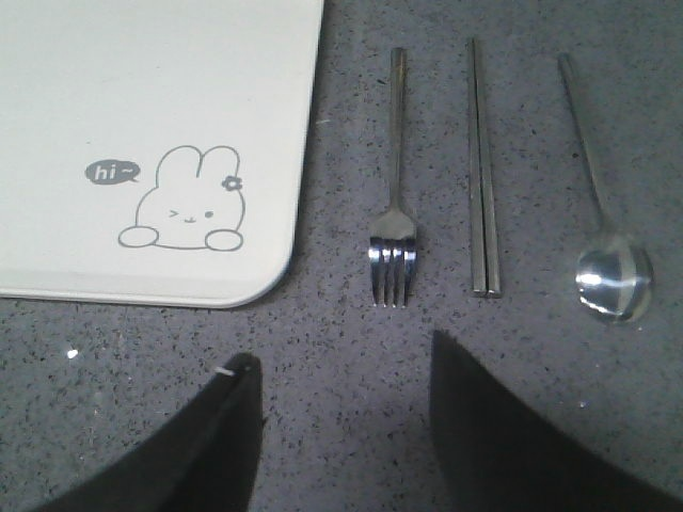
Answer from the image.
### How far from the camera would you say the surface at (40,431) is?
23.9 cm

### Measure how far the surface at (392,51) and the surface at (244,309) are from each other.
20.0 cm

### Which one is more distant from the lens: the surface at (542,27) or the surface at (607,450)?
The surface at (542,27)

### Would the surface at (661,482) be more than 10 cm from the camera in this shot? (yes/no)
Yes

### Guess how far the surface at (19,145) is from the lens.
31.9 cm

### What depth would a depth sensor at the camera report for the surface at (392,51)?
35.0 cm

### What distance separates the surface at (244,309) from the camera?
26.4 cm

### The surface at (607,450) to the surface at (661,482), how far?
2.3 cm

